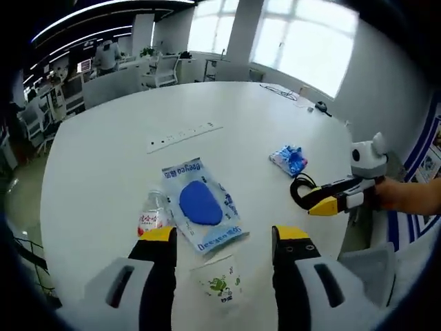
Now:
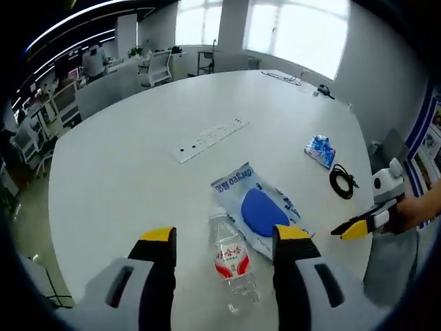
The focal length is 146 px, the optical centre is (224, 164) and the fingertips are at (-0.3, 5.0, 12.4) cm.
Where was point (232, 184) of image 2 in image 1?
[180, 173]
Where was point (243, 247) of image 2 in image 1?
[161, 218]
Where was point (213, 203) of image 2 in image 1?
[158, 185]
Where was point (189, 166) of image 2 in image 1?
[152, 156]
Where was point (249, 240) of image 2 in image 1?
[176, 219]
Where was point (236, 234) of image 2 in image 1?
[160, 208]
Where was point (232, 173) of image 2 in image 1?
[182, 164]
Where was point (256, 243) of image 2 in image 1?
[183, 224]
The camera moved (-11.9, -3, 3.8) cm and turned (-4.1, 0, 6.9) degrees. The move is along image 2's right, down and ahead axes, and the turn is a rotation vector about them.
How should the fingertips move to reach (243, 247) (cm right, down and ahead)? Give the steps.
In image 1: (161, 218)
Lens distortion: too large to triangulate
Depth by eye ≈ 17.7 cm
Right of the camera ≈ 2.6 cm
Down from the camera ≈ 11.5 cm
Offset = (right, down, depth) − fingertips = (2.6, 11.5, 17.7) − (-0.3, 5.0, 12.4) = (2.9, 6.5, 5.3) cm
If I closed now, would that point be between the fingertips? no
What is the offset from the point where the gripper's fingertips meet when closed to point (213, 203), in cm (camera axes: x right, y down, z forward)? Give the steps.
In image 1: (158, 185)
Lens distortion: too large to triangulate
Depth by eye ≈ 27.7 cm
Right of the camera ≈ -2.2 cm
Down from the camera ≈ 7.6 cm
Offset = (right, down, depth) − fingertips = (-2.2, 7.6, 27.7) − (-0.3, 5.0, 12.4) = (-1.9, 2.6, 15.3) cm
If I closed now, would that point be between the fingertips? no
